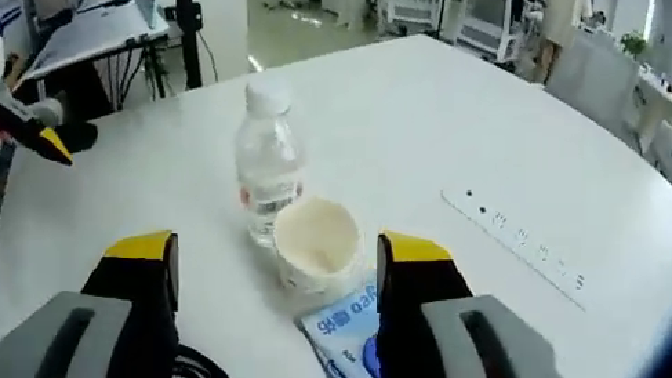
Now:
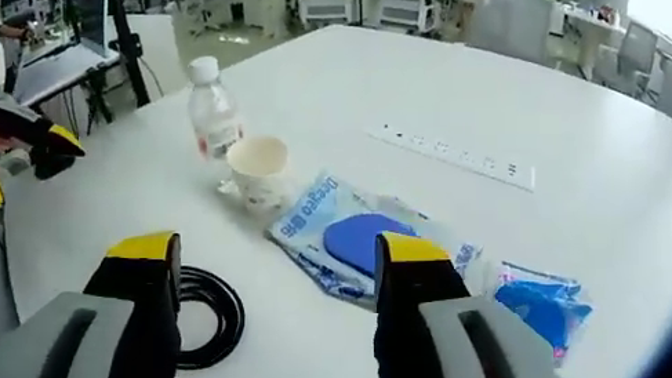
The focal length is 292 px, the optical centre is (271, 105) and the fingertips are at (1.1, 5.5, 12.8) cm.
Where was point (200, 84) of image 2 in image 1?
[260, 116]
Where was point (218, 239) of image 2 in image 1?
[237, 309]
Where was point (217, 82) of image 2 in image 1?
[283, 116]
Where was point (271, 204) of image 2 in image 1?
[314, 291]
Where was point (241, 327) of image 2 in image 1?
out of view
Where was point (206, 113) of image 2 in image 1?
[258, 149]
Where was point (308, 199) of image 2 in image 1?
[363, 294]
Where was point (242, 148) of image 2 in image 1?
[297, 214]
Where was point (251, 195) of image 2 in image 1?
[293, 278]
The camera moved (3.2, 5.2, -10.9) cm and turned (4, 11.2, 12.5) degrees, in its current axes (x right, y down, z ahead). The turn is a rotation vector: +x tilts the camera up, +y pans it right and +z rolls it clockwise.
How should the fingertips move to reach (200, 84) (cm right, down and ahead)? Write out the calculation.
In image 1: (260, 116)
Lens distortion: small
With the camera's turn undone = (260, 116) rotated by (-4, -11.2, -12.5) degrees = (207, 146)
Disparity in y = 146 - 84 = 62 px
Pixels from centre = 146 - 105 = 41 px
Depth = (focal length × move down - pixels from centre × move ahead) / disparity = (292 × 5.2 - 41 × (-10.9)) / 62 = (1518.4 - (-446.9)) / 62 = 1965.3 / 62 = 31.7 cm
Right of the camera ≈ -7.9 cm
Down from the camera ≈ -2.3 cm
Offset = (right, down, depth) - fingertips = (-7.9, -2.3, 31.7) - (1.1, 5.5, 12.8) = (-9.0, -7.8, 18.9) cm
Between the fingers? no
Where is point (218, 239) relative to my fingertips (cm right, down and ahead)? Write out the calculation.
In image 1: (237, 309)
Lens distortion: too large to triangulate
Depth ≈ 30.5 cm
Right of the camera ≈ -6.0 cm
Down from the camera ≈ 15.4 cm
Offset = (right, down, depth) - fingertips = (-6.0, 15.4, 30.5) - (1.1, 5.5, 12.8) = (-7.1, 9.9, 17.7) cm
Between the fingers? no
